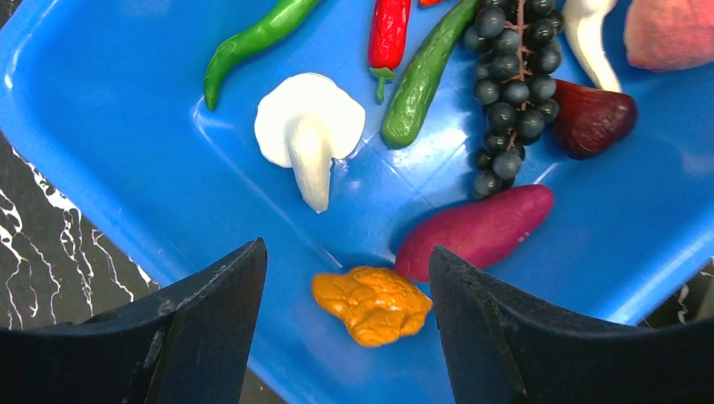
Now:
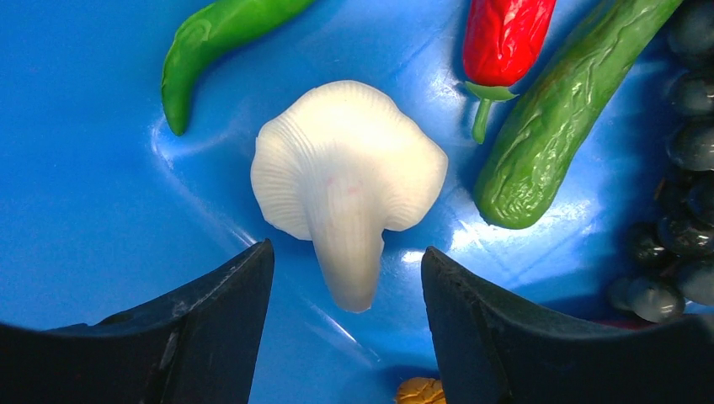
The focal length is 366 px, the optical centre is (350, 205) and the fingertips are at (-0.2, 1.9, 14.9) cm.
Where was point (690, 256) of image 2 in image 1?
[496, 151]
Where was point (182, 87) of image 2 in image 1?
[216, 80]
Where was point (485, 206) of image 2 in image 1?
[384, 131]
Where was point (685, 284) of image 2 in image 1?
[494, 166]
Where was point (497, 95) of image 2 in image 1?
[386, 74]
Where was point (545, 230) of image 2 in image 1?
[430, 158]
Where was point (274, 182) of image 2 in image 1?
[271, 128]
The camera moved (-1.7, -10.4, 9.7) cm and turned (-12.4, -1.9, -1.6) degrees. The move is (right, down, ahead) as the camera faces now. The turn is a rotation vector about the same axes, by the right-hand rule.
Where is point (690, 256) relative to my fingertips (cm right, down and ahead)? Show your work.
Same point in image 1: (496, 151)
Lens distortion: small
With the camera's turn undone = (496, 151) rotated by (12.4, 1.9, 1.6) degrees = (522, 69)
Shift in y = 69 - 256 = -187 px
Pixels from centre = 69 - 205 = -136 px
Depth = (focal length · move down - pixels from centre · move ahead) / shift = (366 · (-10.4) - (-136) · 9.7) / (-187) = (-3806.4 - (-1319.2)) / (-187) = -2487.2 / (-187) = 13.3 cm
Right of the camera ≈ 12.6 cm
Down from the camera ≈ 1.9 cm
From the fingertips = (right, down, depth) - fingertips = (12.6, 1.9, 13.3) - (-0.2, 1.9, 14.9) = (12.8, 0.0, -1.6) cm
If I closed now, would that point be between the fingertips? no
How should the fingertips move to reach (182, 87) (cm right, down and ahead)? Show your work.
Same point in image 1: (216, 80)
Lens distortion: small
With the camera's turn undone = (216, 80) rotated by (12.4, 1.9, 1.6) degrees = (221, -19)
Shift in y = -19 - 87 = -106 px
Pixels from centre = -19 - 205 = -224 px
Depth = (focal length · move down - pixels from centre · move ahead) / shift = (366 · (-10.4) - (-224) · 9.7) / (-106) = (-3806.4 - (-2172.8)) / (-106) = -1633.6 / (-106) = 15.4 cm
Right of the camera = (x - centre x) · depth / focal length = (182 - 350) · 15.4 / 366 = -7.1 cm
Down from the camera = (y - centre y) · depth / focal length = (87 - 205) · 15.4 / 366 = -5.0 cm
From the fingertips = (right, down, depth) - fingertips = (-7.1, -5.0, 15.4) - (-0.2, 1.9, 14.9) = (-6.9, -6.9, 0.5) cm
If I closed now, would that point be between the fingertips? no
